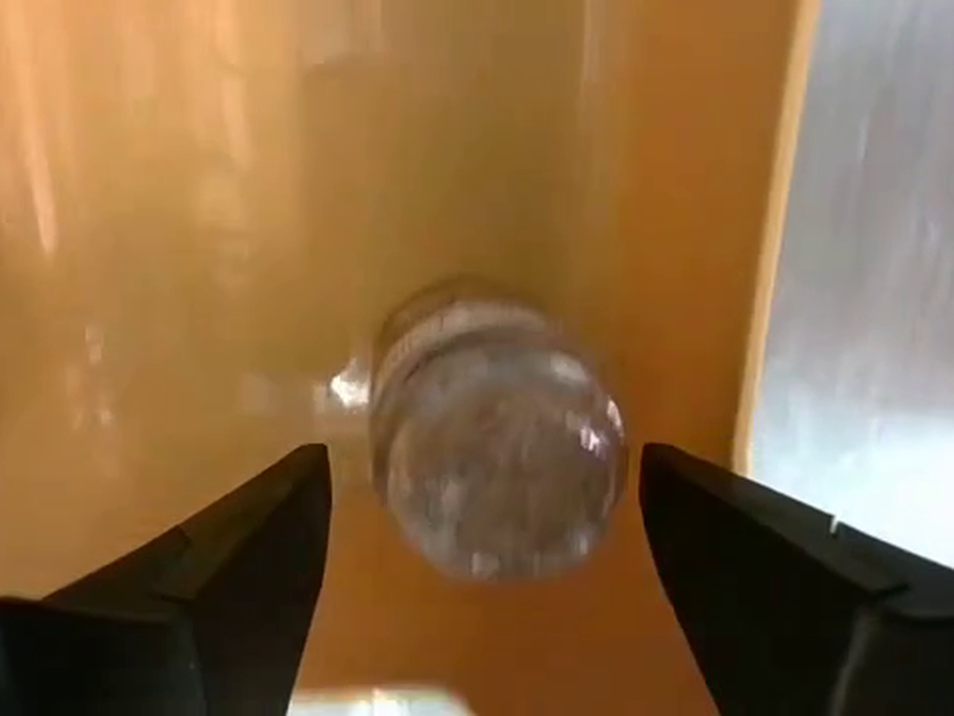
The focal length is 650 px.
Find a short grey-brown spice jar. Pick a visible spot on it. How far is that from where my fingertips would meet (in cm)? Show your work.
Where the fingertips would meet: pixel (493, 469), depth ≈ 10.9 cm
Short grey-brown spice jar: pixel (495, 458), depth ≈ 9.2 cm
Ahead = object depth - fingertip depth = 9.2 - 10.9 = -1.7 cm
Right of the fingertips ≈ -0.1 cm
Down from the fingertips ≈ -0.4 cm
Distance = √(ahead² + right² + down²) = √((-1.7)² + (-0.1)² + (-0.4)²) = 1.7 cm
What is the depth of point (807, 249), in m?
0.150
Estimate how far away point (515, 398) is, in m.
0.091
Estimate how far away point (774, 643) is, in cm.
7.1
